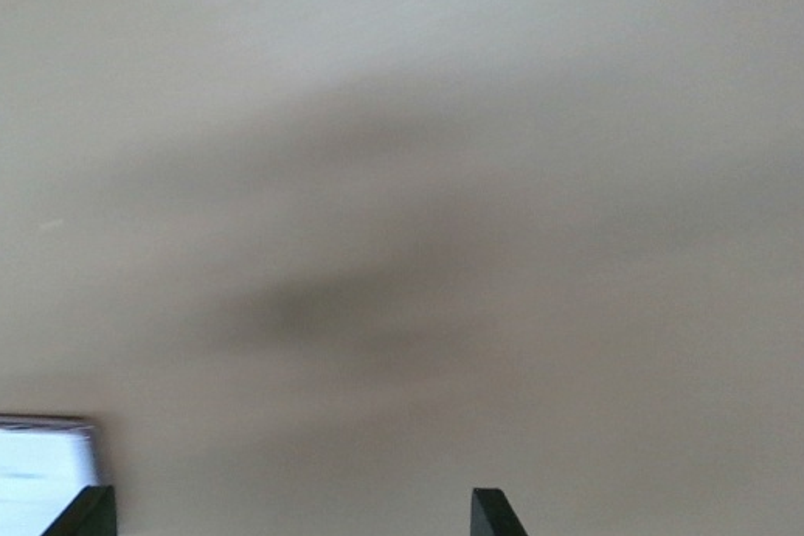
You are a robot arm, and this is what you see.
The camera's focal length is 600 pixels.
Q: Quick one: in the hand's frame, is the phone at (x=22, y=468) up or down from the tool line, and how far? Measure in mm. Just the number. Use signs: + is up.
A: -61
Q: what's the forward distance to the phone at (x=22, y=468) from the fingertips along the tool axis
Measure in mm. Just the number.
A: 165
